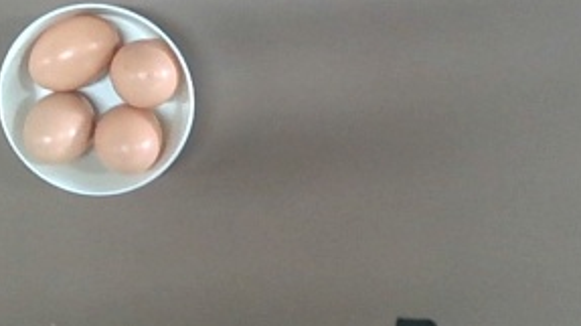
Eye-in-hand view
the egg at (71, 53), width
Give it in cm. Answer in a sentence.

To fit around the egg at (71, 53), the fingers should spread 4.6 cm.

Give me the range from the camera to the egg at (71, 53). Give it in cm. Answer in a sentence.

In this image, the depth of the egg at (71, 53) is roughly 47.2 cm.

